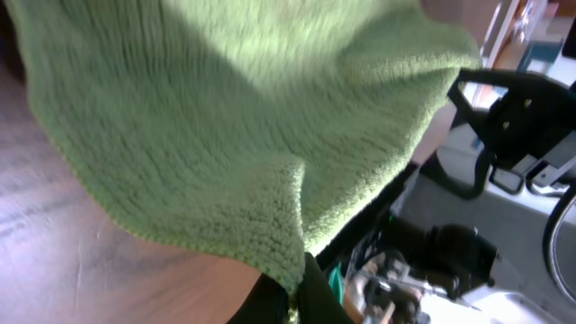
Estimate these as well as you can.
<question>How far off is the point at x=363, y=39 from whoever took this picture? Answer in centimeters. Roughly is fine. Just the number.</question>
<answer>22</answer>
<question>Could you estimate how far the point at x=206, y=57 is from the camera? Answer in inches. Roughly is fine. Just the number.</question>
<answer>5</answer>
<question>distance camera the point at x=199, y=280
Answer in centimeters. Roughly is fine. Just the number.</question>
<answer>20</answer>
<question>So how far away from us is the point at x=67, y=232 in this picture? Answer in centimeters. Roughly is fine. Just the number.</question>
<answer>12</answer>
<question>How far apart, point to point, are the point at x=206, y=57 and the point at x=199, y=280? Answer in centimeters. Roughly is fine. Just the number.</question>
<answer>15</answer>
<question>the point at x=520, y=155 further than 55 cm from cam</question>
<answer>No.</answer>
